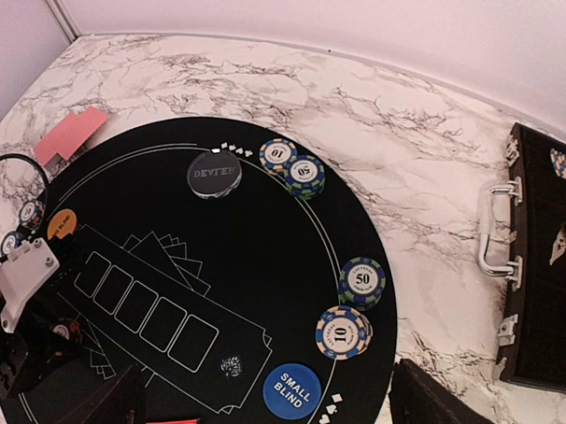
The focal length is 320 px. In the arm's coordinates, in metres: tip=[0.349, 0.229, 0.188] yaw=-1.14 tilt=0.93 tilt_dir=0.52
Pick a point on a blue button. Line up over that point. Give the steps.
Blue button: pixel (290, 388)
Where the gripper would land: (293, 378)
Gap right in the image ≈ -0.002 m
Gap up in the image ≈ -0.008 m
Image right, in the arm's axes = (cos(yaw), sin(yaw)) = (cos(-1.14), sin(-1.14)) = (0.418, -0.909)
Image up, in the arm's axes = (-sin(yaw), cos(yaw)) = (0.909, 0.418)
Move = gap right × image right + gap up × image up = -0.002 × (0.418, -0.909) + (-0.008) × (0.909, 0.418) = (-0.008, -0.002) m
Target = tip + move = (0.349, 0.229) + (-0.008, -0.002) = (0.341, 0.227) m
Length of the move = √((-0.008)² + (-0.002)²) = 0.008 m
Lined up already (within 0.02 m)? 0.008 < 0.02, so yes
